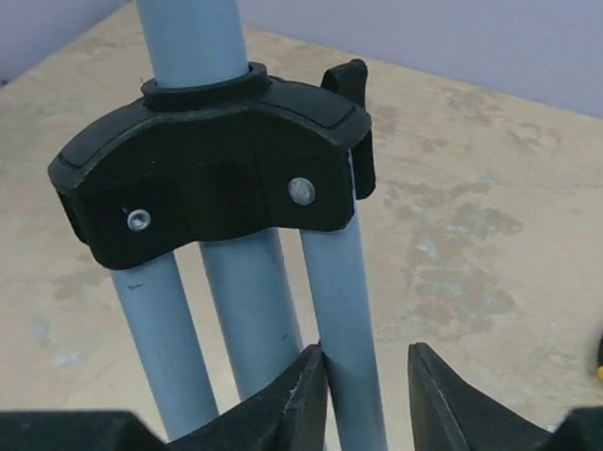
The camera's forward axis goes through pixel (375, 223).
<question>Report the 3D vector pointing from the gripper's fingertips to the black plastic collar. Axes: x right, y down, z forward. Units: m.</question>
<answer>(-0.031, -0.046, -0.037)</answer>
